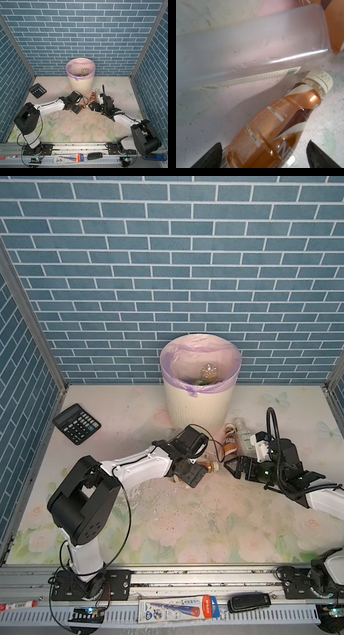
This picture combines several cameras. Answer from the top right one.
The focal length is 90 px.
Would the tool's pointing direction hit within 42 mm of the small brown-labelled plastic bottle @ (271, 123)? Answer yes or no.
yes

